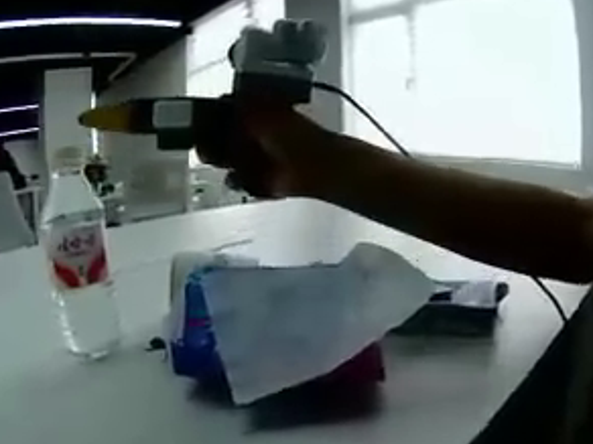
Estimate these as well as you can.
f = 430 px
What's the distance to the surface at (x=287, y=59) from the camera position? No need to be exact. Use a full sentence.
From the lens, the surface at (x=287, y=59) is about 0.3 m away.
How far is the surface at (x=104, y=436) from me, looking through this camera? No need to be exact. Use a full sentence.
The estimated depth of the surface at (x=104, y=436) from the camera is 0.2 m.
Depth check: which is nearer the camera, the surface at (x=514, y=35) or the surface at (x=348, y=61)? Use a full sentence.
For the surface at (x=514, y=35) versus the surface at (x=348, y=61), closer to the camera is the surface at (x=514, y=35).
